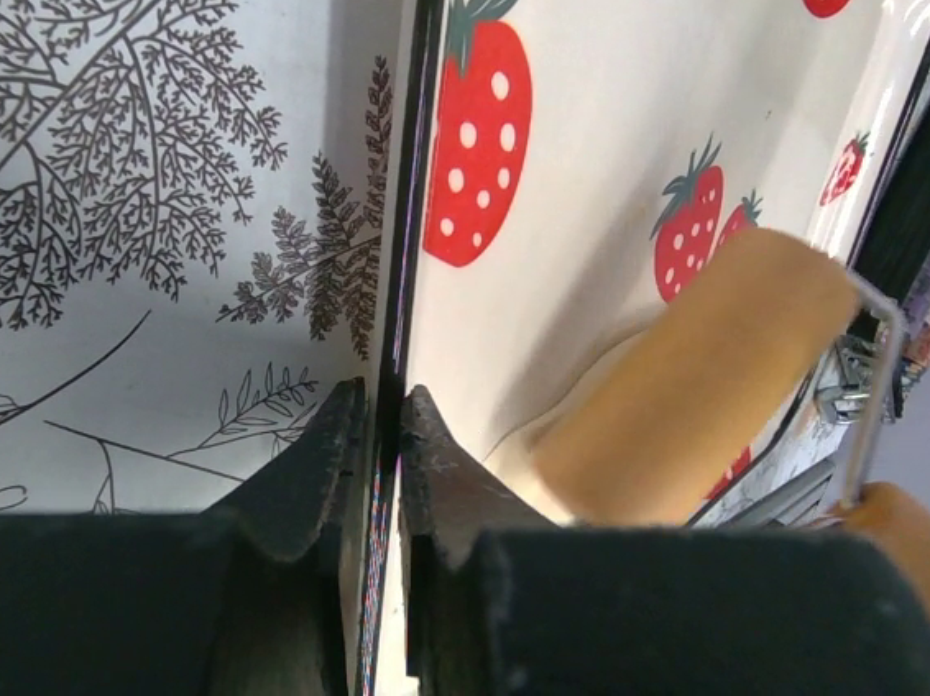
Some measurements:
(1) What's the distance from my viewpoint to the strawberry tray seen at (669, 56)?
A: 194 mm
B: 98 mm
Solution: A: 194 mm
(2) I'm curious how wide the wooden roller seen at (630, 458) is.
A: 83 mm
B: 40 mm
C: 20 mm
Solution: B: 40 mm
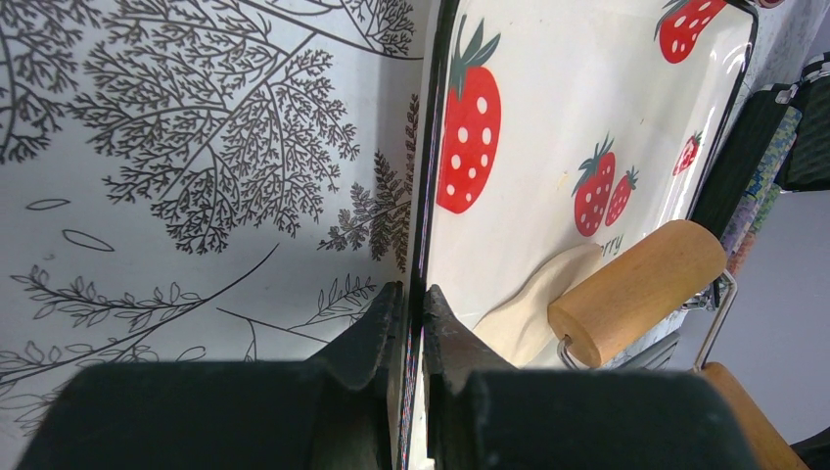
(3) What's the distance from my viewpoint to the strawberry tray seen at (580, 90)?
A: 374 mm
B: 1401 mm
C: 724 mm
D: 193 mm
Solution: D: 193 mm
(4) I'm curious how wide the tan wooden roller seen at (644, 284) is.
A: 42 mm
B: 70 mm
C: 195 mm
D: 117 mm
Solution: A: 42 mm
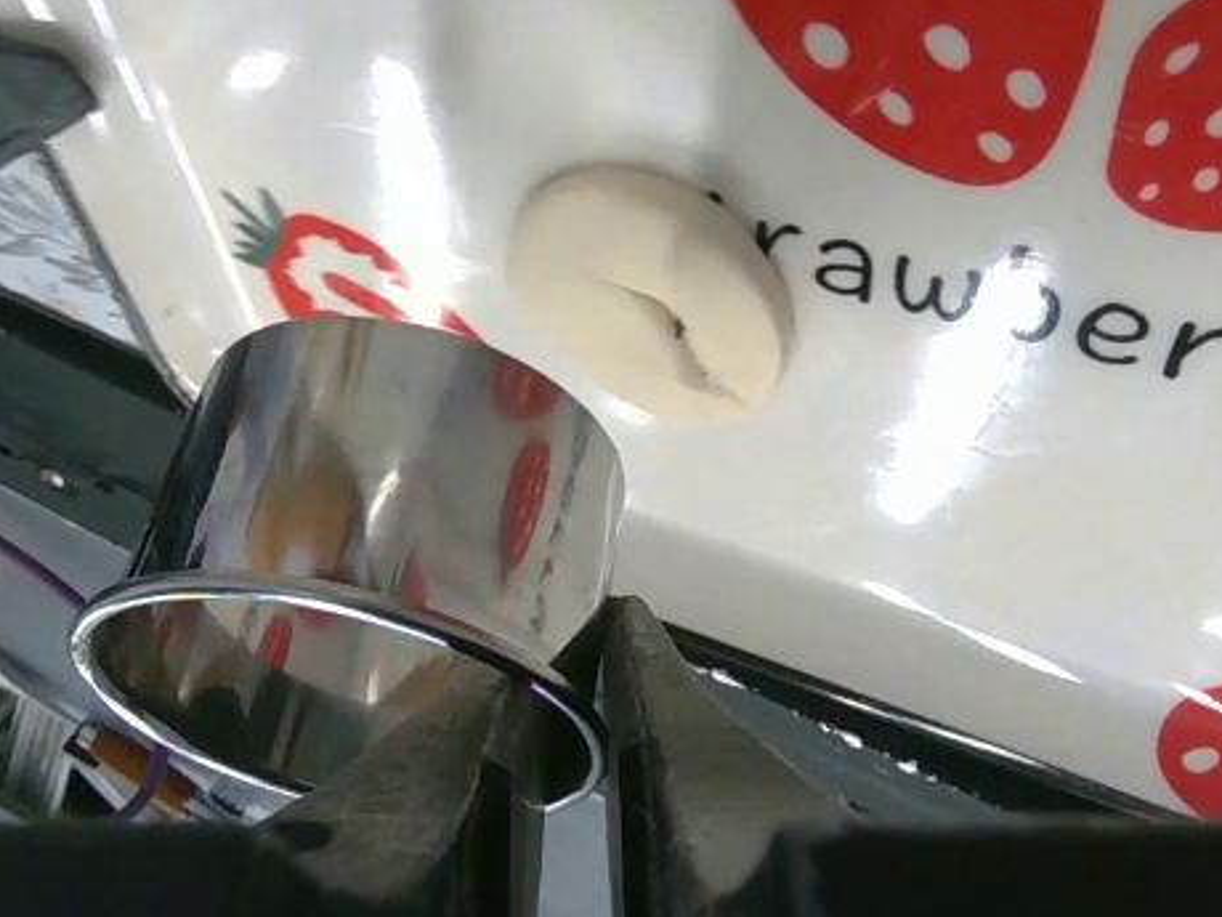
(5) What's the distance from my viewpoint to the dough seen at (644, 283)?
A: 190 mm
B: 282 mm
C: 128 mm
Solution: A: 190 mm
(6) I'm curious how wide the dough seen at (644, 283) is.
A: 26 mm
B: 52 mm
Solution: B: 52 mm
